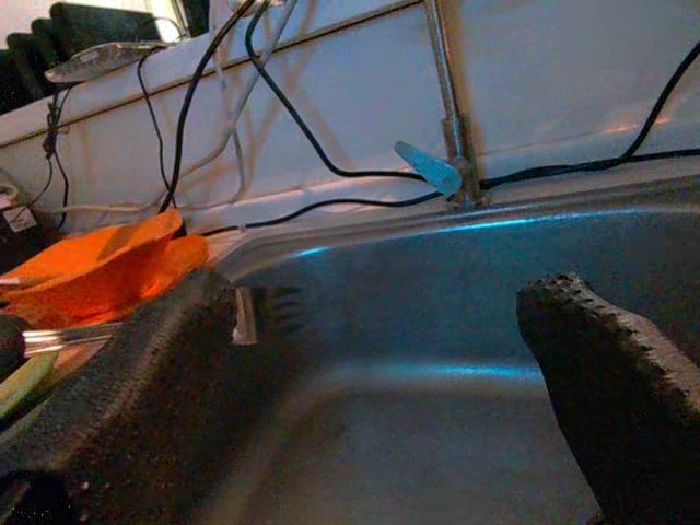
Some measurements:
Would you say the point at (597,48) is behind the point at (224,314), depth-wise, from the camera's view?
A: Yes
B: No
A
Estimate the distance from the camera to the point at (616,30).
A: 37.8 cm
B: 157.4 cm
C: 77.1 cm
A
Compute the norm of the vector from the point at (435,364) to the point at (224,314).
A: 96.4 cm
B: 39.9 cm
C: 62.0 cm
B
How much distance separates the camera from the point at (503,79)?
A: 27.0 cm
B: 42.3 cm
B
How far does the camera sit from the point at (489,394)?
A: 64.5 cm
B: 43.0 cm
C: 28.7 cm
B
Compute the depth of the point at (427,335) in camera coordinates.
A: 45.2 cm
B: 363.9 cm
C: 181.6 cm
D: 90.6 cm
A
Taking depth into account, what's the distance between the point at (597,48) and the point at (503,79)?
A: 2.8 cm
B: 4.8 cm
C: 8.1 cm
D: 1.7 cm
C
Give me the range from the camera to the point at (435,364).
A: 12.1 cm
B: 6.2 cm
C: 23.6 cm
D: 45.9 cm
D
